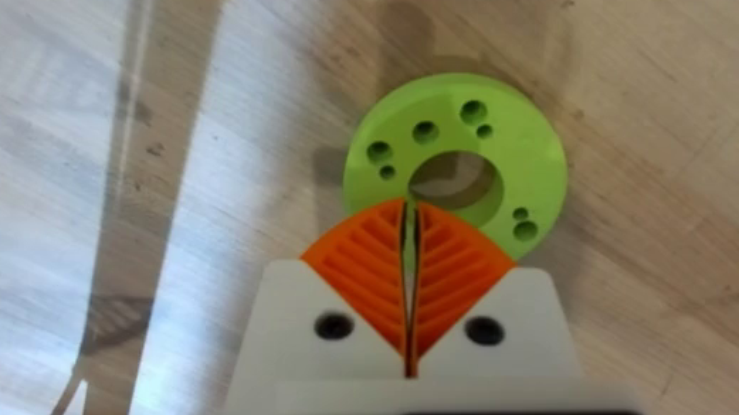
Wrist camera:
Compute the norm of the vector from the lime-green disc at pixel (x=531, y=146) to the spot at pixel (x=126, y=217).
around 169 millimetres
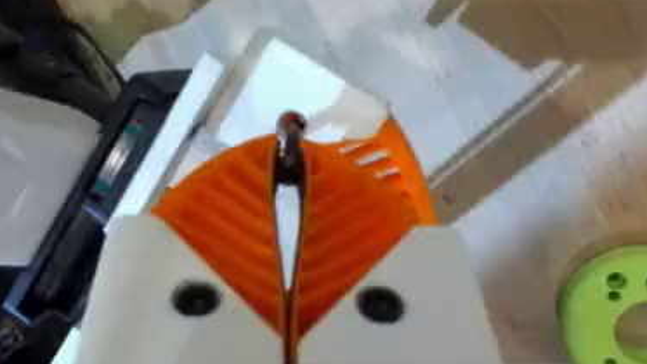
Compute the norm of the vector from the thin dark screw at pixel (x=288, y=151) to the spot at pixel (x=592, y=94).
around 244 millimetres
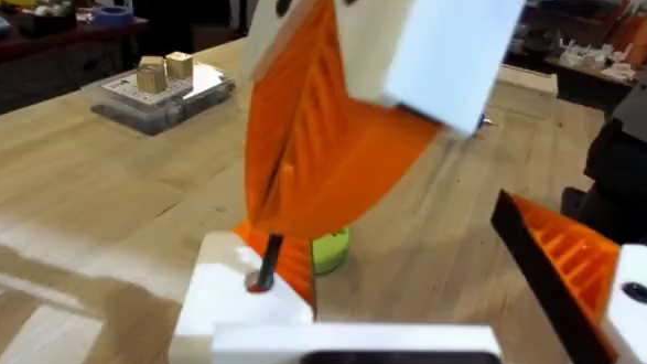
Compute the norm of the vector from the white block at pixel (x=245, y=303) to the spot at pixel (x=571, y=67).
around 1769 millimetres
